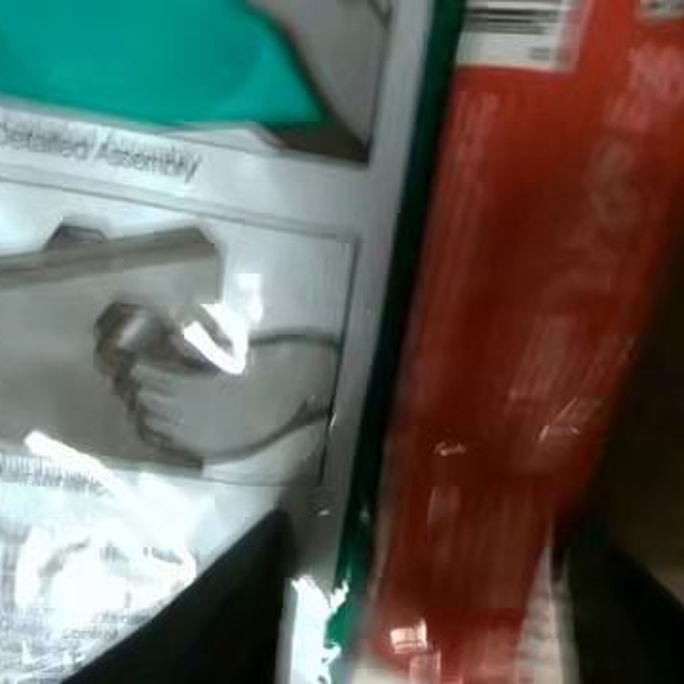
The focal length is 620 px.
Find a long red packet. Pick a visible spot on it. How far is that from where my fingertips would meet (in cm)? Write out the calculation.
Where the fingertips would meet: at (420, 565), depth: about 9.5 cm
Long red packet: at (576, 143), depth: about 7.2 cm
Ahead = object depth - fingertip depth = 7.2 - 9.5 = -2.3 cm
Right of the fingertips: about 1.8 cm
Down from the fingertips: about -5.8 cm
Distance = sqrt(ahead^2 + right^2 + down^2) = sqrt((-2.3)^2 + 1.8^2 + (-5.8)^2) = 6.5 cm
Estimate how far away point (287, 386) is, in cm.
8.8
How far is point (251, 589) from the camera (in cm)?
7.6
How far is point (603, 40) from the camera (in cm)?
6.9
